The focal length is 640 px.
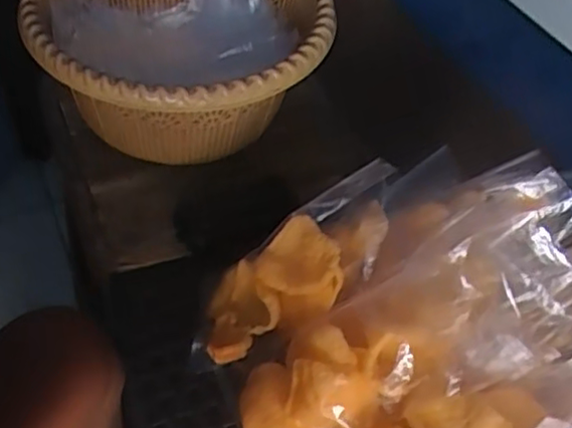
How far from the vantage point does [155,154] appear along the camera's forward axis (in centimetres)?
58.4

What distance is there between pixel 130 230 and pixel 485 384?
306 mm

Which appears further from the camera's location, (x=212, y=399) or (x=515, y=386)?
(x=212, y=399)

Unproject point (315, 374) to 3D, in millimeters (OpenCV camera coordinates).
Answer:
(17, 98, 393)

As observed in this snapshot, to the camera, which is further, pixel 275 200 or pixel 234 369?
pixel 275 200

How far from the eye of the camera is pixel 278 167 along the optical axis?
581mm

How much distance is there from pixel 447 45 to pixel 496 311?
3.376 feet

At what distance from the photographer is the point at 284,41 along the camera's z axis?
2.020ft

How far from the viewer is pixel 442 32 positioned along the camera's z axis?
1308mm

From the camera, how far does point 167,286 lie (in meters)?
0.53

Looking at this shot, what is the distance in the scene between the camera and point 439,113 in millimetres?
1416

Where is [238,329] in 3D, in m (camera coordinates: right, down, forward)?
(-0.034, 0.083, 0.460)

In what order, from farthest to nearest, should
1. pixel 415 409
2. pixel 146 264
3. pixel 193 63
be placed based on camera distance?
pixel 193 63, pixel 146 264, pixel 415 409

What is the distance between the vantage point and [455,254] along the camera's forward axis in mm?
392

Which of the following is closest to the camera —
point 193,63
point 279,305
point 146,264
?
point 279,305

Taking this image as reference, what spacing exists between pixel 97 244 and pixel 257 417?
8.33 inches

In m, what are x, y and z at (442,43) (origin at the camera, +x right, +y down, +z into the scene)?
(0.307, -0.338, 1.330)

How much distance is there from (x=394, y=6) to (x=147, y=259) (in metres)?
0.94

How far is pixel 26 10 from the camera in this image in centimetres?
52.5

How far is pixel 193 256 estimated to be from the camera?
538 millimetres

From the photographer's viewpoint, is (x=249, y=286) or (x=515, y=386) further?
(x=249, y=286)

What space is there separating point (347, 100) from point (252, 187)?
1002mm

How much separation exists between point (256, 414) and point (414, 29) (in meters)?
1.07
